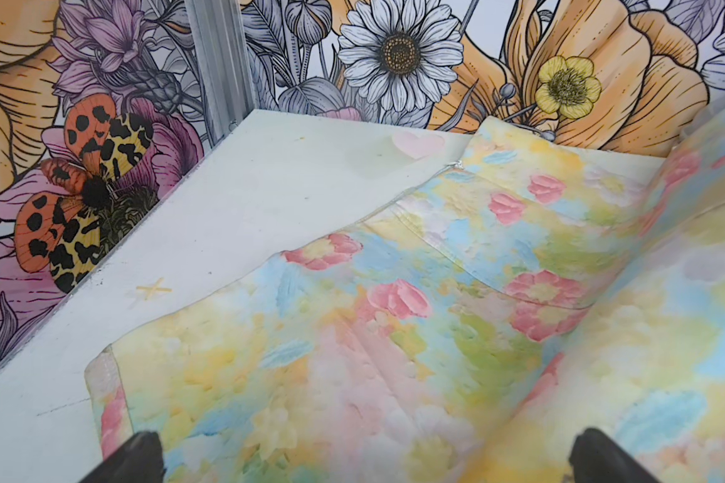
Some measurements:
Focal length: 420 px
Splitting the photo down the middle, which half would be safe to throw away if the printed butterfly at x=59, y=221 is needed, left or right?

Right

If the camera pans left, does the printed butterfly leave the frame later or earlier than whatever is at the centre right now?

Later

